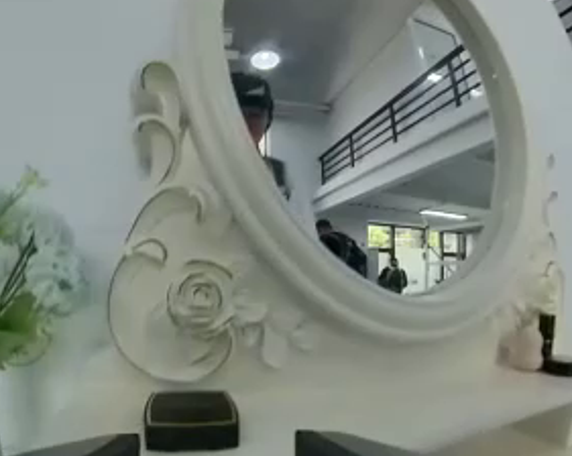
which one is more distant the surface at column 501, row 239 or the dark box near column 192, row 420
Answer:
the surface at column 501, row 239
